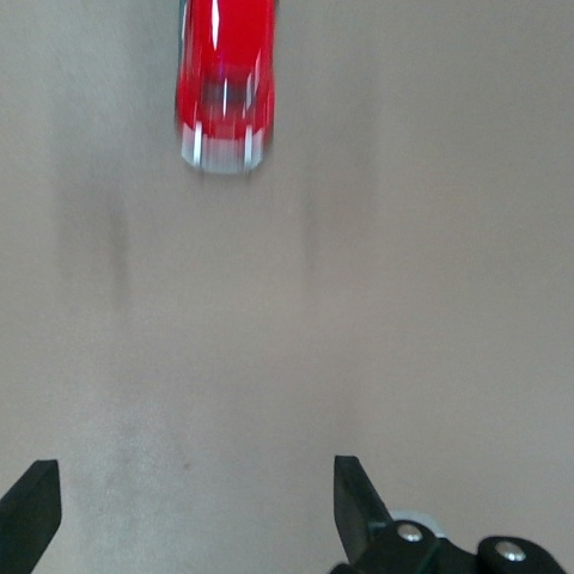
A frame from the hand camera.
Question: Do you know how far the fingertips are from the toy at (225, 84) (inches)?
Answer: 5.9

